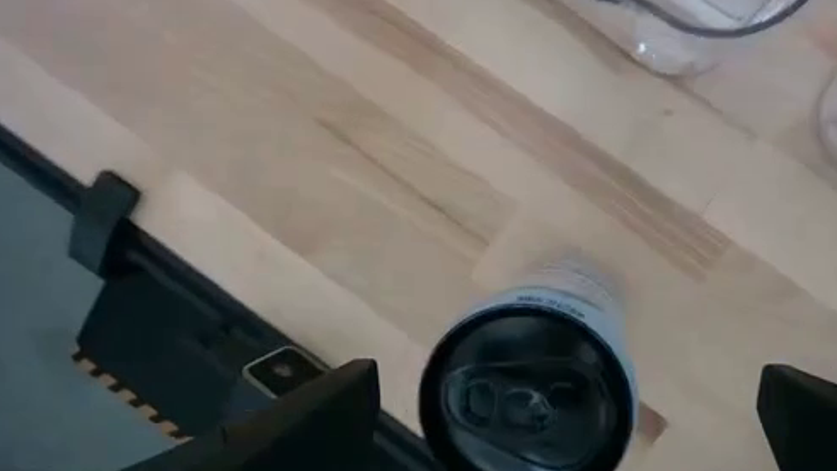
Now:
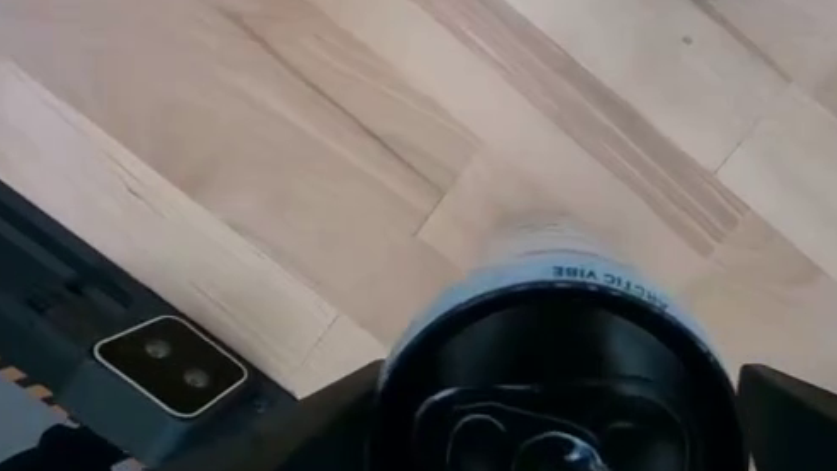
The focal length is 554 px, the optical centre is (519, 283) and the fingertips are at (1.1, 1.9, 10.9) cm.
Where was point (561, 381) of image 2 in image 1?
[524, 360]
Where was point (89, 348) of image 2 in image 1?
[239, 371]
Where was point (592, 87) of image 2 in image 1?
[595, 155]
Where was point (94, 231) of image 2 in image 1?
[236, 286]
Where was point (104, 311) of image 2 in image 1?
[245, 344]
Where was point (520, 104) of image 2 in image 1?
[541, 172]
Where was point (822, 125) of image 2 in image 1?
[785, 168]
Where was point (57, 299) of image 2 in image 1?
[215, 337]
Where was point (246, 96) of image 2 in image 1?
[338, 181]
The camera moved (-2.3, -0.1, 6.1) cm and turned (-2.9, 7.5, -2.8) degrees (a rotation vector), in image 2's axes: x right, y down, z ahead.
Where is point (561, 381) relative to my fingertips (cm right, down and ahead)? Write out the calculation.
Same point in image 1: (524, 360)
Lens distortion: small
Corrected for the turn = (524, 360) rotated by (2.9, -7.5, 2.8) degrees = (448, 330)
Parallax in x = 448 − 561 = -113 px
Pixels from centre = 448 − 519 = -71 px
Depth = (focal length × move right − pixels from centre × move ahead) / parallax = (554 × (-2.3) − (-71) × 6.1) / (-113) = (-1274.2 − (-433.1)) / (-113) = -841.1 / (-113) = 7.4 cm
Right of the camera = (x − centre x) × depth / focal length = (561 − 519) × 7.4 / 554 = 0.6 cm
Down from the camera = (y − centre y) × depth / focal length = (381 − 283) × 7.4 / 554 = 1.3 cm
Offset = (right, down, depth) − fingertips = (0.6, 1.3, 7.4) − (1.1, 1.9, 10.9) = (-0.5, -0.6, -3.5) cm
If I closed now, would that point be between the fingertips? maybe
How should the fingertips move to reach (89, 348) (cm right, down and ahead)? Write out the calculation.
Same point in image 1: (239, 371)
Lens distortion: too large to triangulate
Estimated depth ≈ 19.2 cm
Right of the camera ≈ -15.1 cm
Down from the camera ≈ 2.3 cm
Offset = (right, down, depth) − fingertips = (-15.1, 2.3, 19.2) − (1.1, 1.9, 10.9) = (-16.2, 0.4, 8.3) cm
If I closed now, would that point be between the fingertips? no
